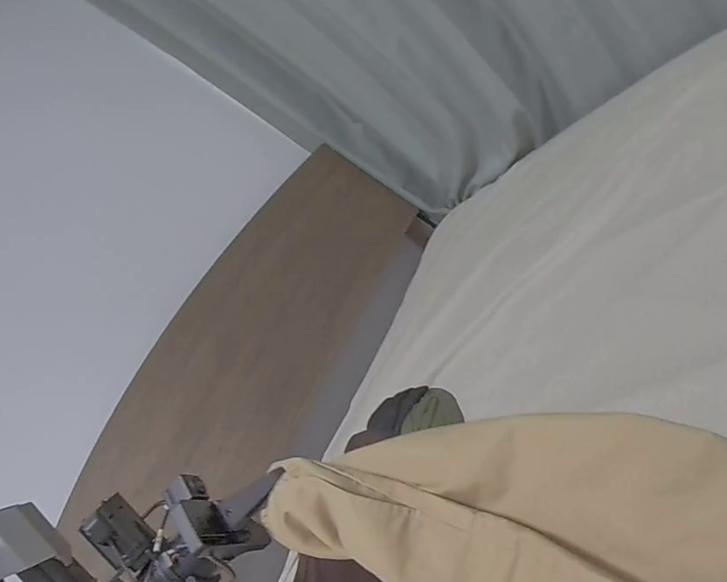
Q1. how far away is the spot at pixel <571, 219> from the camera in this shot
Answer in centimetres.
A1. 72.6 centimetres

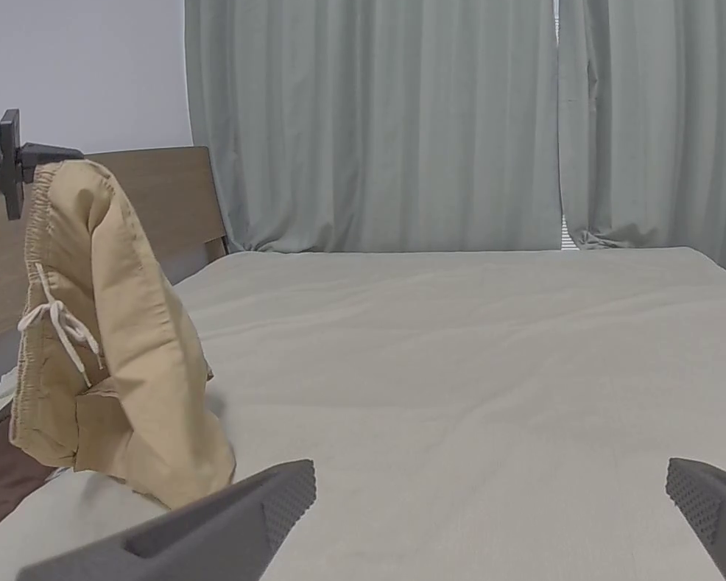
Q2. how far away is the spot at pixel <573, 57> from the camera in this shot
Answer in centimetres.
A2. 103.2 centimetres

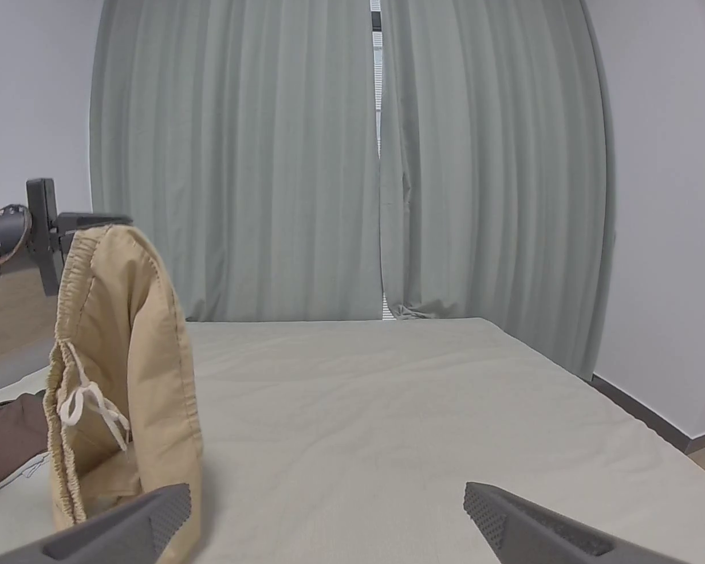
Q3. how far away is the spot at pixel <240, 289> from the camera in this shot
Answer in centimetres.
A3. 143.3 centimetres

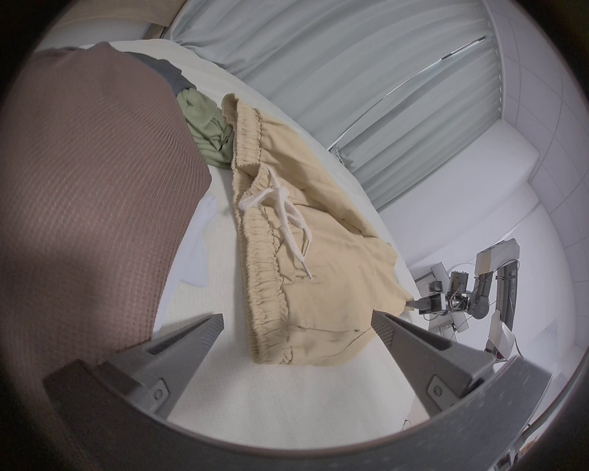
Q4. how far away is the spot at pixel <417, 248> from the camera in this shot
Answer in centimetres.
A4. 182.1 centimetres

